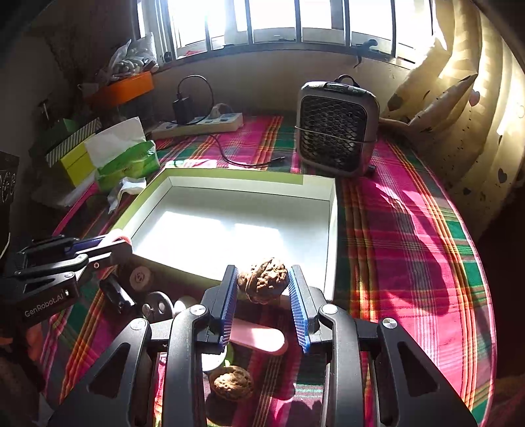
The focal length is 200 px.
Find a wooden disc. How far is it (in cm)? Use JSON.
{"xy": [141, 279], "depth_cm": 16.8}
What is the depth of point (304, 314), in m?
0.075
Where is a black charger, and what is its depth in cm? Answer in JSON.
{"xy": [182, 107], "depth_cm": 43.2}
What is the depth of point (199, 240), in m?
0.218
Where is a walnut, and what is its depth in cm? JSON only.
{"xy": [263, 283], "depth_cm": 10.8}
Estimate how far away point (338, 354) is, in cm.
5.2
